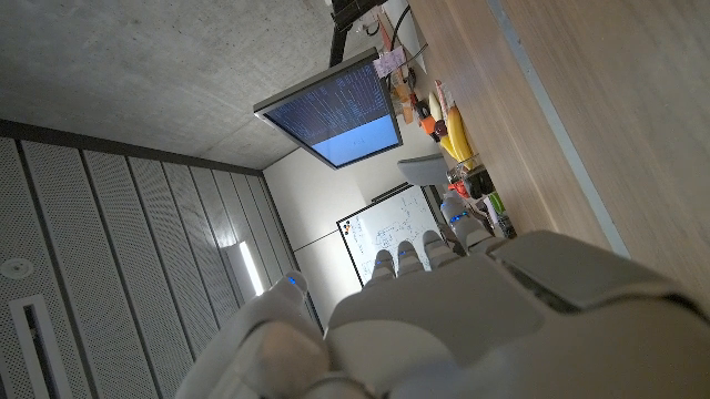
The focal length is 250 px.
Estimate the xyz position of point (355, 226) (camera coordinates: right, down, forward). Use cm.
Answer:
(-0.5, 11.8, 212.7)

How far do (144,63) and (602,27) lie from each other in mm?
1472

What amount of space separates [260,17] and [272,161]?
1589mm

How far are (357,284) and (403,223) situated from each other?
0.741 meters

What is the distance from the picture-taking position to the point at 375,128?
0.962 metres

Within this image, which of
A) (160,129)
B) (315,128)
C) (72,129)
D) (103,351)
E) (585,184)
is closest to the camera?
(585,184)

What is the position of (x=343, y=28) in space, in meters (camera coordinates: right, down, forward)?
(-0.033, -0.436, 0.635)

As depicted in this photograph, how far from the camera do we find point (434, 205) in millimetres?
1965

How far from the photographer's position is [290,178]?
2.574 m

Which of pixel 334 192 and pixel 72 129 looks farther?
pixel 334 192

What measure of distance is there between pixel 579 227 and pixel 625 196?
8.7 centimetres

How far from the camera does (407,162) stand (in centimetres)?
141.2

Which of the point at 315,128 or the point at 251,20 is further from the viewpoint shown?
the point at 251,20

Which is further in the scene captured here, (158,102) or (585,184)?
(158,102)

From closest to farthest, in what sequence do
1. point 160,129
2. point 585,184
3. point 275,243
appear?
point 585,184
point 160,129
point 275,243

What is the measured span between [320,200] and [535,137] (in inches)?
89.52

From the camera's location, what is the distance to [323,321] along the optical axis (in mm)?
2446

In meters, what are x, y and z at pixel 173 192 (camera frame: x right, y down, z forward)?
(-1.207, -0.119, 1.626)

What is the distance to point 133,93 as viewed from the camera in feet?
3.837

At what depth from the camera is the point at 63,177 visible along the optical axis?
1136 millimetres

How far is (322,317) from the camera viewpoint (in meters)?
2.447

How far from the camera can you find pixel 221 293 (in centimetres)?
164.5

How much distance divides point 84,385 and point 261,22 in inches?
60.46
